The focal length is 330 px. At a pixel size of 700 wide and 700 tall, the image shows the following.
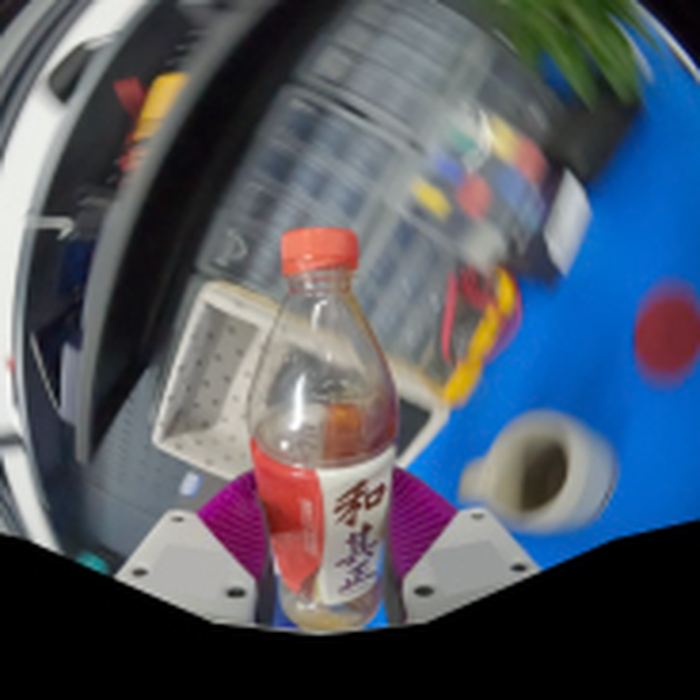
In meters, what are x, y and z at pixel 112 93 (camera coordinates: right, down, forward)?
(-0.337, -0.372, 0.265)

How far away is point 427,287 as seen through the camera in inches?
17.97

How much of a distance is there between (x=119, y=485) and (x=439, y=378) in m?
0.941

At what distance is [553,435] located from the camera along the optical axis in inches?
7.44

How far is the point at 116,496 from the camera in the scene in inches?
30.61

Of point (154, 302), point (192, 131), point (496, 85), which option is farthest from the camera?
point (154, 302)

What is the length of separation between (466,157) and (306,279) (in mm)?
356

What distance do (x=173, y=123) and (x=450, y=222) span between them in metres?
0.327

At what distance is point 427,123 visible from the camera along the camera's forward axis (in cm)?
35.7

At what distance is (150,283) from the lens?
436 mm

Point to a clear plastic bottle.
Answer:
[321,405]

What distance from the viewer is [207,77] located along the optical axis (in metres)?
0.208

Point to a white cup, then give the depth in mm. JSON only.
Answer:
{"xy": [534, 473], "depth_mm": 220}

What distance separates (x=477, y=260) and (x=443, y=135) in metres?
0.165

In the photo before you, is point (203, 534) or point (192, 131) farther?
point (192, 131)

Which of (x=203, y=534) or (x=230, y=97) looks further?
(x=230, y=97)

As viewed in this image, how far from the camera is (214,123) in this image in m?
0.321

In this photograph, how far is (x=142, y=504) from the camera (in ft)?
2.617

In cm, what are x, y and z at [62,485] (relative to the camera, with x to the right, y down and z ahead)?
(-98.4, 50.1, 74.3)
